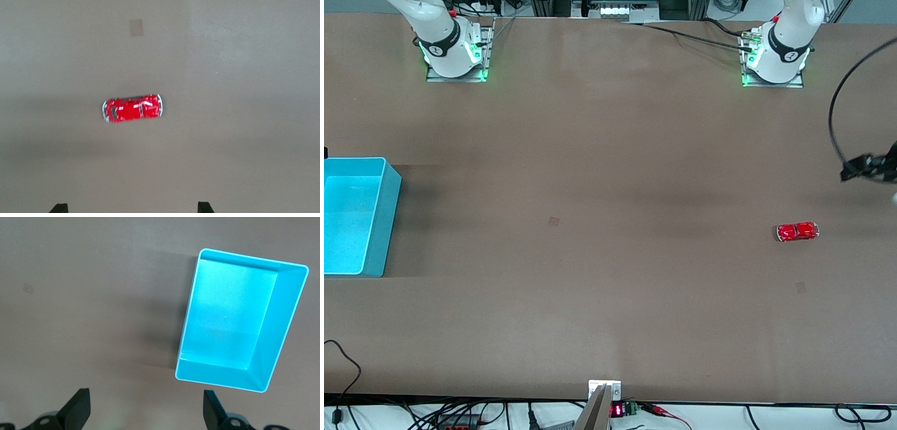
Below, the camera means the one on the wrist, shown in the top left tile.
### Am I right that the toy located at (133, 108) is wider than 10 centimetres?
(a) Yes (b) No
b

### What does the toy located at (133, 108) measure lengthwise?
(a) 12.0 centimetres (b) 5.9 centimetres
a

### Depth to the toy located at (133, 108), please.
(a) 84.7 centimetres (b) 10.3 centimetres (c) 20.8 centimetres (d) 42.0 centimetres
d

